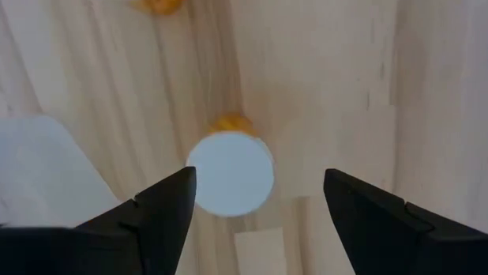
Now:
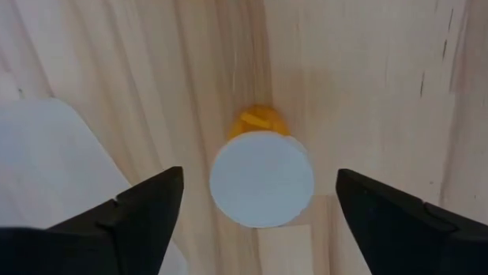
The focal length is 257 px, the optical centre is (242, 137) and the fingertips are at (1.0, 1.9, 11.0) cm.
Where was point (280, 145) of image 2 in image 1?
[248, 146]
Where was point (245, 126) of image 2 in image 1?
[219, 130]
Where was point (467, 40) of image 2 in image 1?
[399, 64]
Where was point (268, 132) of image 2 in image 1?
[238, 132]
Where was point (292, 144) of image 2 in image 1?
[259, 145]
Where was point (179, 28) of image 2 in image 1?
[159, 49]
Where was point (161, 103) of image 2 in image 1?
[143, 116]
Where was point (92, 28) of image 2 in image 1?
[82, 52]
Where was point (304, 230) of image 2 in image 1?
[276, 234]
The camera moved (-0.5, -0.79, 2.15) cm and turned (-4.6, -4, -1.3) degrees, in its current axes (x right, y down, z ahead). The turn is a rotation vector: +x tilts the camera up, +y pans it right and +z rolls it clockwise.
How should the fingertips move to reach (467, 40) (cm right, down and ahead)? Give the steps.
In image 1: (399, 64)
Lens distortion: small
With the camera's turn undone = (399, 64) rotated by (4.6, 4, 1.3) degrees = (432, 41)
Parallax in x = 432 − 467 = -35 px
Pixels from centre = 432 − 242 = 190 px
Depth = (focal length × move right − pixels from centre × move ahead) / parallax = (257 × (-0.5) − 190 × 2.15) / (-35) = (-128.5 − 408.5) / (-35) = -537 / (-35) = 15.3 cm
Right of the camera ≈ 13.7 cm
Down from the camera ≈ -5.9 cm
Offset = (right, down, depth) − fingertips = (13.7, -5.9, 15.3) − (1.0, 1.9, 11.0) = (12.7, -7.8, 4.3) cm
Is that point where the fingertips would close? no
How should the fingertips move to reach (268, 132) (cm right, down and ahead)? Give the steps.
In image 1: (238, 132)
Lens distortion: small, but the parallax is too slight for a reliable depth
Estimated depth ≈ 11.0 cm
Right of the camera = (x − centre x) × depth / focal length = (268 − 242) × 11.0 / 257 = 1.1 cm
Down from the camera = (y − centre y) × depth / focal length = (132 − 137) × 11.0 / 257 = -0.2 cm
Offset = (right, down, depth) − fingertips = (1.1, -0.2, 11.0) − (1.0, 1.9, 11.0) = (0.1, -2.1, 0.0) cm
Is that point where the fingertips would close? no
